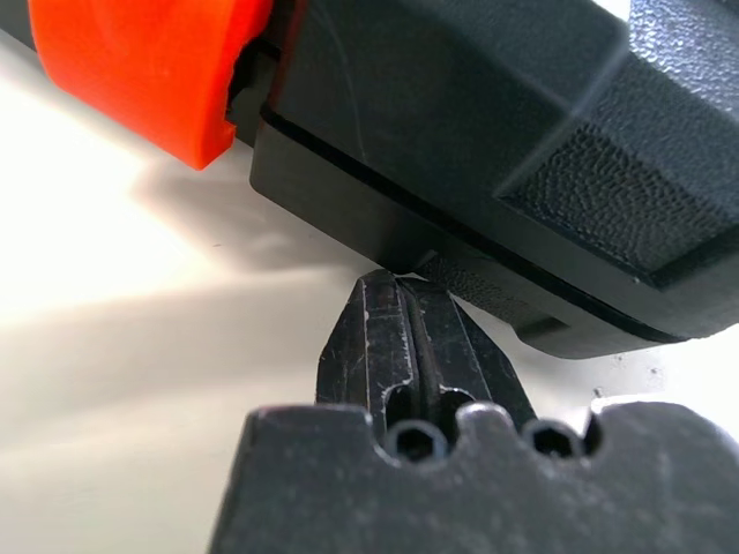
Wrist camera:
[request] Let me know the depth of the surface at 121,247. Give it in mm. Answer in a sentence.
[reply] The surface at 121,247 sits 97 millimetres from the camera.
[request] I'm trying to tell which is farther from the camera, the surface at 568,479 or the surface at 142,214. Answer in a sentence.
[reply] Of the pair the surface at 568,479 and the surface at 142,214, the one farther out is the surface at 142,214.
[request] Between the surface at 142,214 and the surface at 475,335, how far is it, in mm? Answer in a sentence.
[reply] The surface at 142,214 lies at a distance from the surface at 475,335 of about 76 millimetres.
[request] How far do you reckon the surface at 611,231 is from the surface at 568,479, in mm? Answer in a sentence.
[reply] A string stretched from the surface at 611,231 to the surface at 568,479 would measure 35 millimetres.
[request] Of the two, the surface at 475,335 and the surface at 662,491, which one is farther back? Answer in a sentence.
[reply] As for the surface at 475,335 and the surface at 662,491, the farther away is the surface at 475,335.
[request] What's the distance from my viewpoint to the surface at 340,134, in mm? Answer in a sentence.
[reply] The depth of the surface at 340,134 is 67 millimetres.
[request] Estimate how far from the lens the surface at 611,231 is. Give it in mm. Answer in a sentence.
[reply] The scene depth at the surface at 611,231 is 64 millimetres.
